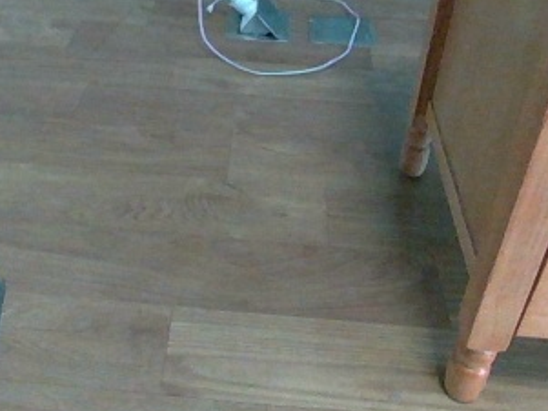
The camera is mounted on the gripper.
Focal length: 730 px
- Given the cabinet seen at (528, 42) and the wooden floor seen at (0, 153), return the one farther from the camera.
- The wooden floor.
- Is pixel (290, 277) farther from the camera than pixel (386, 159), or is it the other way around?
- Pixel (386, 159).
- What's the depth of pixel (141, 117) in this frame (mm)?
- 1110 millimetres.
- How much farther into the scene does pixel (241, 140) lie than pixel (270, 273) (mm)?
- 206 millimetres.
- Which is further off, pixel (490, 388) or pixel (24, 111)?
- Pixel (24, 111).
